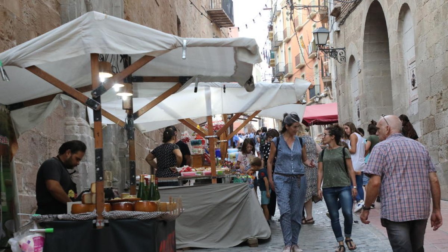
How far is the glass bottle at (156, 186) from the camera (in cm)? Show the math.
Endpoints: (155, 175), (156, 200)
Physical size ≈ 24.4 cm
Size in the image = √((156 - 155)² + (200 - 175)²) = 25 px
Focal length ≈ 640 px
Depth = focal length · physical size / size in the image = 640 · 24.4 / 25 = 624.6 cm
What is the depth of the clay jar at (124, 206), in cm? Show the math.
Endpoints: (111, 206), (133, 206)
Physical size ≈ 18.3 cm
Size in the image = 133 - 111 = 22 px
Depth = focal length · physical size / size in the image = 640 · 18.3 / 22 = 532.4 cm
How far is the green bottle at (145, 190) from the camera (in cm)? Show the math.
Endpoints: (146, 177), (145, 200)
Physical size ≈ 21.3 cm
Size in the image = √((146 - 145)² + (200 - 177)²) = 23 px
Depth = focal length · physical size / size in the image = 640 · 21.3 / 23 = 592.7 cm
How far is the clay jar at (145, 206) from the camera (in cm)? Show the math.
Endpoints: (134, 206), (157, 206)
Physical size ≈ 19.3 cm
Size in the image = 157 - 134 = 23 px
Depth = focal length · physical size / size in the image = 640 · 19.3 / 23 = 537.0 cm
